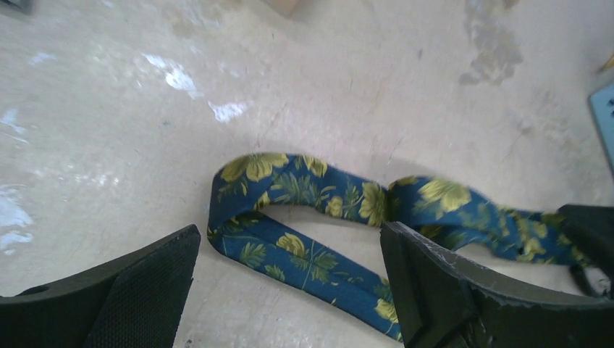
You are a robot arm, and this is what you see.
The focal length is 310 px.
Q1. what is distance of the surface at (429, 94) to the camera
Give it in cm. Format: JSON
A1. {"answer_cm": 29.5}

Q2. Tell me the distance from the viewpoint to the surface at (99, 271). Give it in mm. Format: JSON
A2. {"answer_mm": 91}

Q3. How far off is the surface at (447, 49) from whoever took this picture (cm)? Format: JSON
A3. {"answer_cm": 31.0}

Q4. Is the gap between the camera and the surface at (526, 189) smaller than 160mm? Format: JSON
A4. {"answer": false}

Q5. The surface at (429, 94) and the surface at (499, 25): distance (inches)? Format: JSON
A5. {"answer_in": 5.7}

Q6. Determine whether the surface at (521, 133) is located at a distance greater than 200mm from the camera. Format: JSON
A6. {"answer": true}

